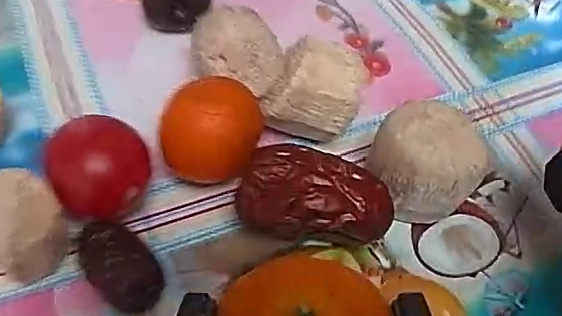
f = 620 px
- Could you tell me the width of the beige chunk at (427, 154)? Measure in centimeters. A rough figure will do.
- It's about 3 centimeters across.
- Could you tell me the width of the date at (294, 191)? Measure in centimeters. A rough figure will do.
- It's about 2 centimeters across.
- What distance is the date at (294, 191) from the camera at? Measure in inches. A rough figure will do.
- 7 inches, roughly.
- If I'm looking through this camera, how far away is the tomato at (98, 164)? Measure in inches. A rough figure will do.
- Maybe 6 inches.
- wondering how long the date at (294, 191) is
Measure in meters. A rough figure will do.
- It comes to about 0.04 meters.
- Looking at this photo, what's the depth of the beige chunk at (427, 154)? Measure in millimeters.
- Close to 173 millimeters.
